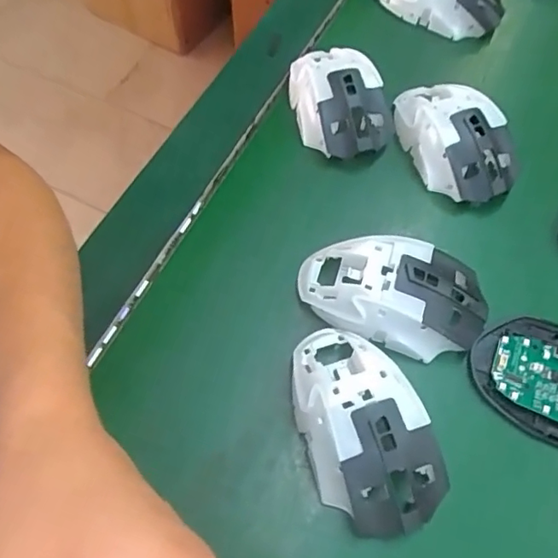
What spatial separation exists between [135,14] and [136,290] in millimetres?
1541

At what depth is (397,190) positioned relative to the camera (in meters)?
0.401

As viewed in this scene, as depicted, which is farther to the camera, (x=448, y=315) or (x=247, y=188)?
(x=247, y=188)

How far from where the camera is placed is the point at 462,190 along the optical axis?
1.263 ft

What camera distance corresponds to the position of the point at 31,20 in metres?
1.762

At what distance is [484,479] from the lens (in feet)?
1.058

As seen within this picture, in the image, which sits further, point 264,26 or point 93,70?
point 93,70

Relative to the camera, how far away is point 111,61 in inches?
67.07

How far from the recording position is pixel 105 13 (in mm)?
1672

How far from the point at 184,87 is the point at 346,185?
1.403m

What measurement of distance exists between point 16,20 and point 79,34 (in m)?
0.233

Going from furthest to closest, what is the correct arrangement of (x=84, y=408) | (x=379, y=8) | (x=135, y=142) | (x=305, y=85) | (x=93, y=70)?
(x=93, y=70) → (x=135, y=142) → (x=379, y=8) → (x=305, y=85) → (x=84, y=408)

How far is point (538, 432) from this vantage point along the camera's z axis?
31.6cm

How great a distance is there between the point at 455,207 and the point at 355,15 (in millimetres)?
239

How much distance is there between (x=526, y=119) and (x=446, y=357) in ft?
0.770

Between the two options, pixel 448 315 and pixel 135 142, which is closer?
pixel 448 315

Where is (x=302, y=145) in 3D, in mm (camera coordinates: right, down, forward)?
(18, -103, 418)

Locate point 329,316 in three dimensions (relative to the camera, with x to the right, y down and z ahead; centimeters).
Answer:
(3.2, 2.3, 33.5)

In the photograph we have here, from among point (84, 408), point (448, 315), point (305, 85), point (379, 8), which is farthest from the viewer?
point (379, 8)

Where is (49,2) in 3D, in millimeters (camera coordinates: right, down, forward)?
(-736, -886, 1733)

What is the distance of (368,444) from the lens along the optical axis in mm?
278

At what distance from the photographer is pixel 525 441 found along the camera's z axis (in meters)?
0.317

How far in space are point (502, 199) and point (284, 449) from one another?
235 millimetres
